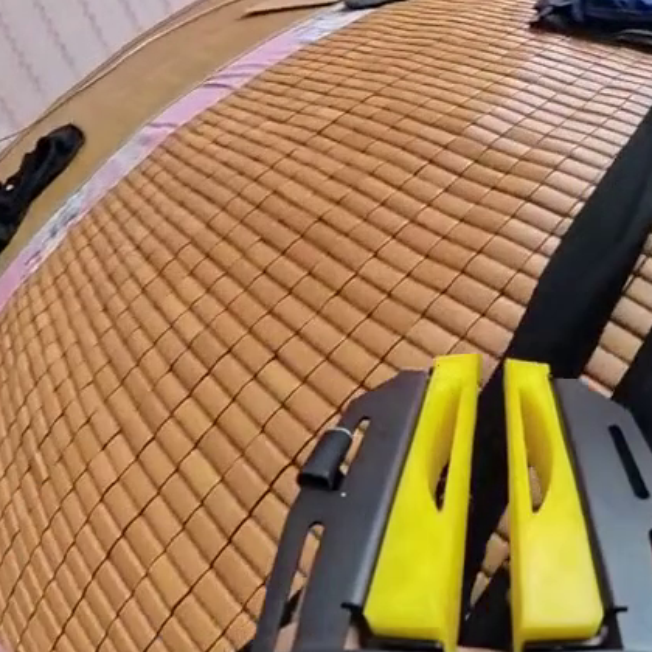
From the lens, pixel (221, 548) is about 32.9 centimetres away.
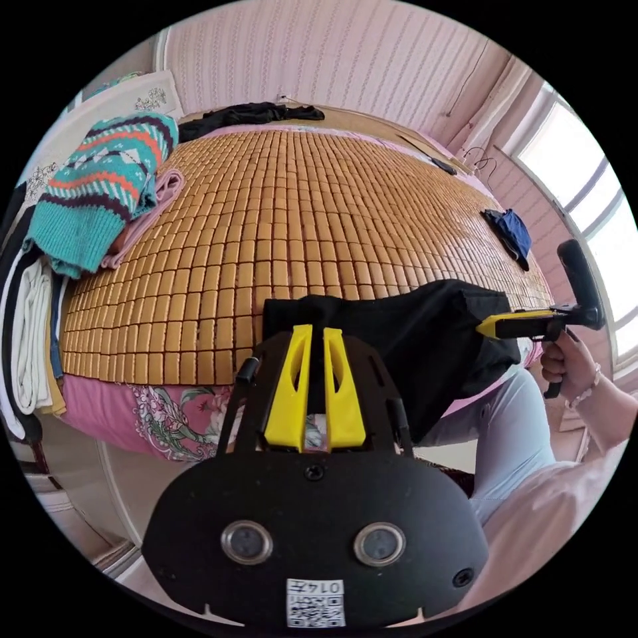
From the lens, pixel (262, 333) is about 24.1 centimetres away.
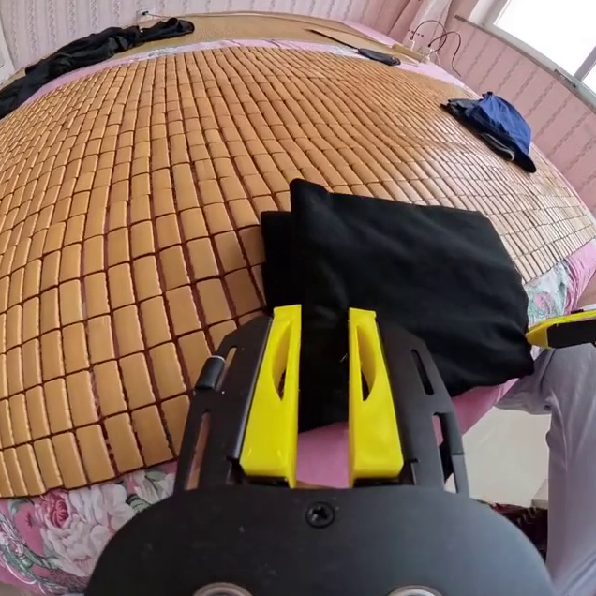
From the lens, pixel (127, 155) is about 30.5 centimetres away.
